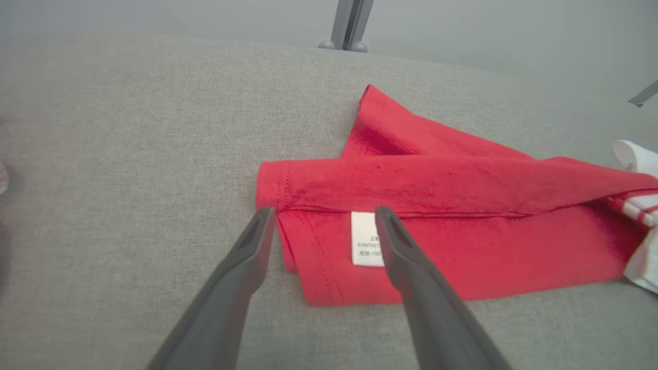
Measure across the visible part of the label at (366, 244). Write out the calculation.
Actual size ≈ 3.0 cm
Opposite edges: (366, 212), (367, 266)
Size in the image = sqrt((367 - 366)^2 + (266 - 212)^2) = 54 px
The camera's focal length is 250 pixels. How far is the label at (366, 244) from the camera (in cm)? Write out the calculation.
Distance from the camera = focal length * actual size / size in the image = 250 * 3.0 / 54 = 13.9 cm
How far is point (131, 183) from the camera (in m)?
0.15
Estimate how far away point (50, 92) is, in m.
0.18
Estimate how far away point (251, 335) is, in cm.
12.1
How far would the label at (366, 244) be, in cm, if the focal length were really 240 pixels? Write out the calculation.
Distance from the camera = focal length * actual size / size in the image = 240 * 3.0 / 54 = 13.3 cm
